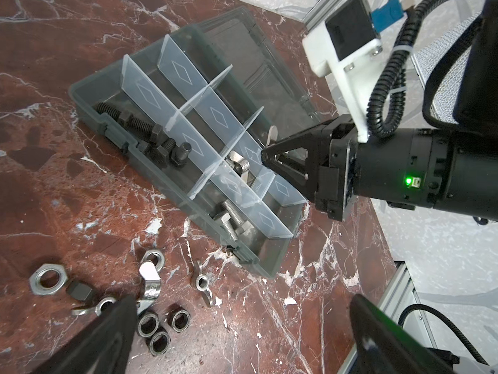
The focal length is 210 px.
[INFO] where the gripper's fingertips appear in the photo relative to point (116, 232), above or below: below
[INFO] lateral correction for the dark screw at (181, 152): 7.8 centimetres to the left
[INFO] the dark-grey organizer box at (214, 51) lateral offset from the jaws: 4.2 centimetres to the left
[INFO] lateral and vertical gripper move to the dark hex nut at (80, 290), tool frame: 14.6 centimetres to the left / 7.5 centimetres down
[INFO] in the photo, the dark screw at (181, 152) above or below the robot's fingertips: above
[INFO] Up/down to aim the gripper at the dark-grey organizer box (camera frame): up
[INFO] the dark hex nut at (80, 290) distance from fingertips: 17.9 centimetres
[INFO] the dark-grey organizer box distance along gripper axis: 30.5 centimetres
